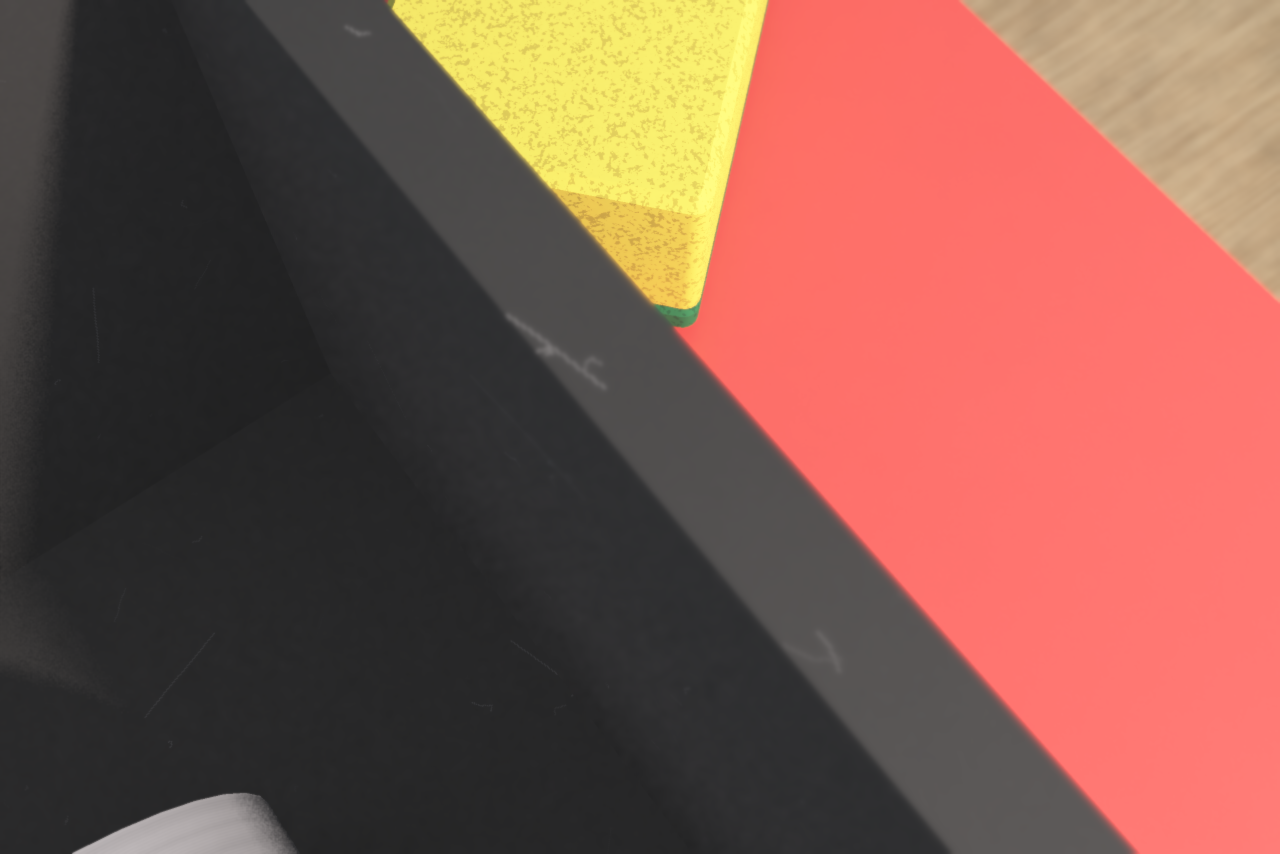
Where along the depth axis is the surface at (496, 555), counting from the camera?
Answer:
about 18.7 centimetres
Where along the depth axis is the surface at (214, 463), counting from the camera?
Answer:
about 22.2 centimetres
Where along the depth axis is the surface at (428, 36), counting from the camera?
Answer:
about 21.5 centimetres
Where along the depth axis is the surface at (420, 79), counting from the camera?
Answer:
about 11.1 centimetres
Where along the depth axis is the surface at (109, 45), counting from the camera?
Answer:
about 14.5 centimetres
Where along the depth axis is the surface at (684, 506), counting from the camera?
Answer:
about 9.5 centimetres
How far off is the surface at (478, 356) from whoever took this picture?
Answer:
about 11.9 centimetres
